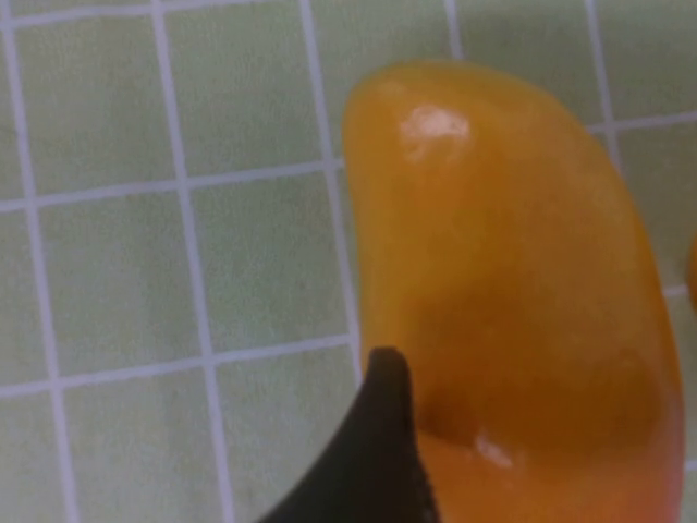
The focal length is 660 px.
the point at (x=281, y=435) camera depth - 18 centimetres
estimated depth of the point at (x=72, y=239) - 19 centimetres
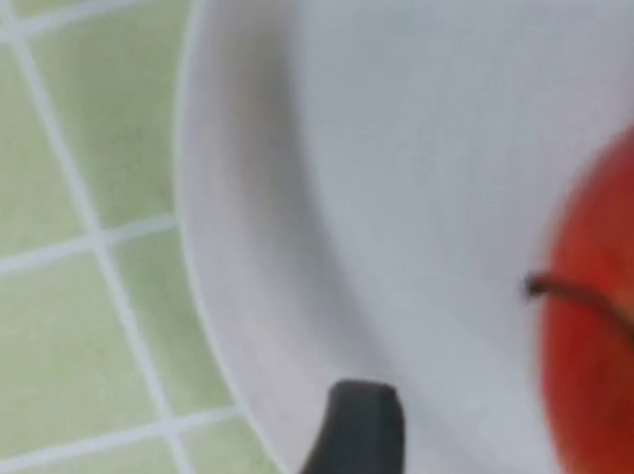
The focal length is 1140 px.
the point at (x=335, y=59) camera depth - 20 centimetres
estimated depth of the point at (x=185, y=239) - 19 centimetres
